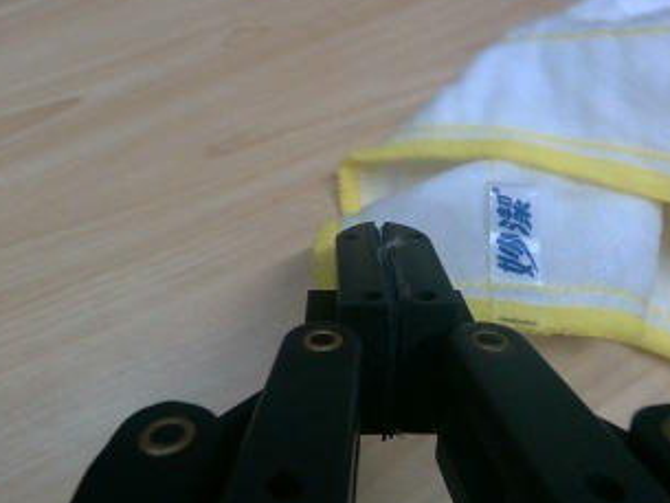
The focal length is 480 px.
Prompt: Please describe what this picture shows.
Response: A black gripper with its jaws closed is positioned over a light wood-grain surface, beside a folded white cloth with yellow edging and a small label printed in blue.

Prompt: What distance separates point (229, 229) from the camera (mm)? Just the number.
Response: 157

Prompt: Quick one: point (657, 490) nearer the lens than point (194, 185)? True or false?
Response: True

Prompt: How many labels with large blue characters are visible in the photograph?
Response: One label.

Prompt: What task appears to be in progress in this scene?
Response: The gripper appears to be handling or folding a cloth.

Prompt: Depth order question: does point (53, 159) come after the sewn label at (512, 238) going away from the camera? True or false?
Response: True

